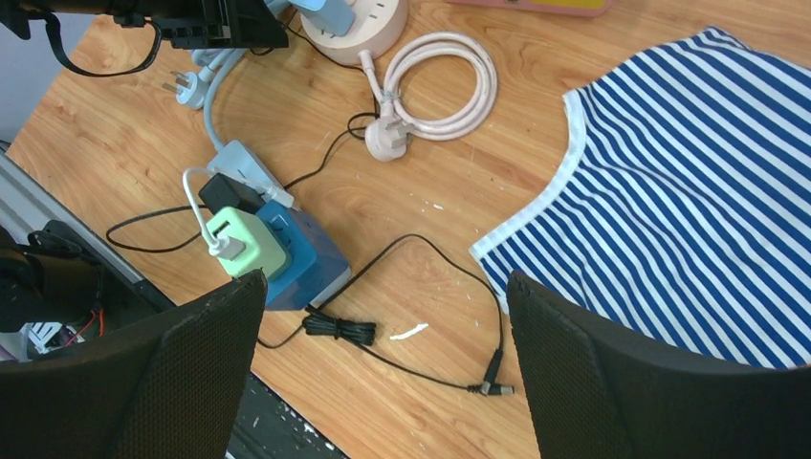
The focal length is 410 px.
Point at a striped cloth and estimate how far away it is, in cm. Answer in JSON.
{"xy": [660, 233], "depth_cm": 28.9}
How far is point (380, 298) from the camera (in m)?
0.349
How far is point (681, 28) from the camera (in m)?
0.327
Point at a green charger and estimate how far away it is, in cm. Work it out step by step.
Pixel: (266, 257)
Edge pixels: (218, 212), (270, 279)
Size in the image = sqrt((270 - 218)^2 + (279 - 212)^2) = 85 px
Real size: about 5.3 cm
Depth = focal length * real size / size in the image = 410 * 5.3 / 85 = 25.6 cm
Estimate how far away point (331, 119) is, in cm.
39.7
